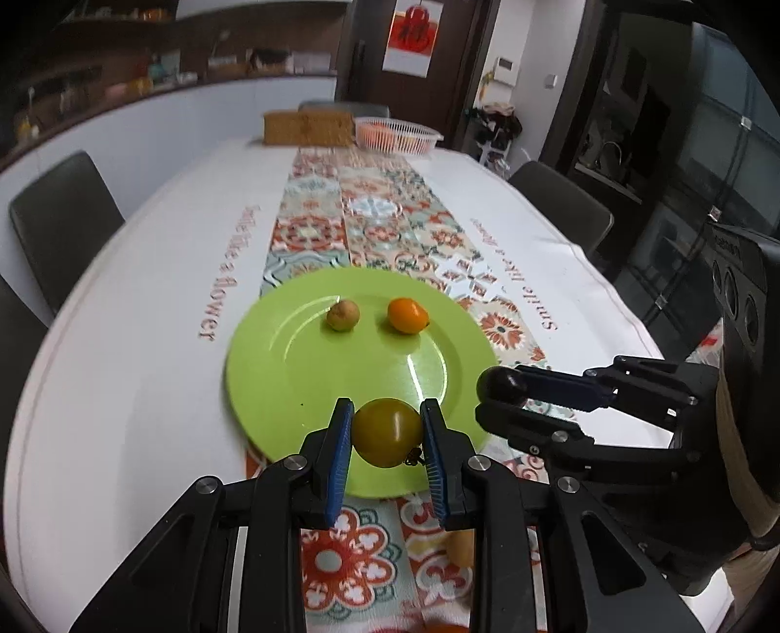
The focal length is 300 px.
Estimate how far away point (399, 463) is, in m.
0.10
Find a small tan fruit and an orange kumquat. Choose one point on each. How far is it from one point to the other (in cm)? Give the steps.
Small tan fruit: at (342, 315), depth ≈ 25.2 cm
Orange kumquat: at (407, 315), depth ≈ 25.7 cm
Gap across the image ≈ 5.5 cm
Depth gap = 25.7 - 25.2 = 0.5 cm
Distance = √(gap across the image² + depth gap²) = √(5.5² + 0.5²) = 5.5 cm
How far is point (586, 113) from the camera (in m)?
1.13
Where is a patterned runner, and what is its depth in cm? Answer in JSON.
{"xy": [371, 214], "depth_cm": 43.9}
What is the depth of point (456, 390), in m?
0.23
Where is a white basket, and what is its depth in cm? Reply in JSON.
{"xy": [395, 135], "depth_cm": 71.0}
